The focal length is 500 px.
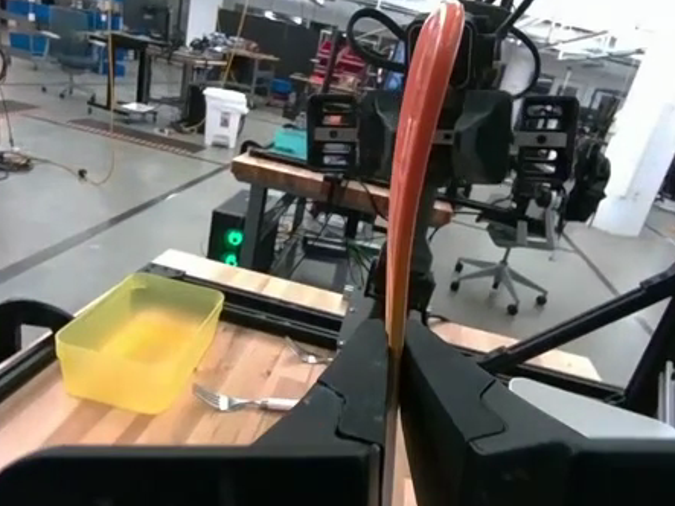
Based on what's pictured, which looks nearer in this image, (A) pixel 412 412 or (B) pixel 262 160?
(A) pixel 412 412

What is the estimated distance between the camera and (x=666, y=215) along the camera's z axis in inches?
220.34

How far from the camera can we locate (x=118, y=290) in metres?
0.636

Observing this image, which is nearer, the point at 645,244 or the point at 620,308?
the point at 620,308

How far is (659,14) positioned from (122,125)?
5.504m

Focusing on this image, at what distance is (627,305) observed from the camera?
0.618 meters

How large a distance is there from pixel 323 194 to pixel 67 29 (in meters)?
5.014

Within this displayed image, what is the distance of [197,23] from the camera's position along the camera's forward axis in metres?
5.347

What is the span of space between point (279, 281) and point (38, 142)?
4.557m

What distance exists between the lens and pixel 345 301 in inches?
33.29

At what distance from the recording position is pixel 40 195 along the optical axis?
11.062 ft

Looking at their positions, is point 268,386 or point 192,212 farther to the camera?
point 192,212

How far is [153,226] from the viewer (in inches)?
129.11

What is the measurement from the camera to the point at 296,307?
29.98 inches

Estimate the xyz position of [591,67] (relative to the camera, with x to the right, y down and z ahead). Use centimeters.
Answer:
(258.5, -188.1, 495.1)

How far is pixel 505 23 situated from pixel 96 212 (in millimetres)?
3427

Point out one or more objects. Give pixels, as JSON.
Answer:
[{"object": "handle", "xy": [418, 162]}]

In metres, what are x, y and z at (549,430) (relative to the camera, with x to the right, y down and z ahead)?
(0.026, 0.022, 0.059)
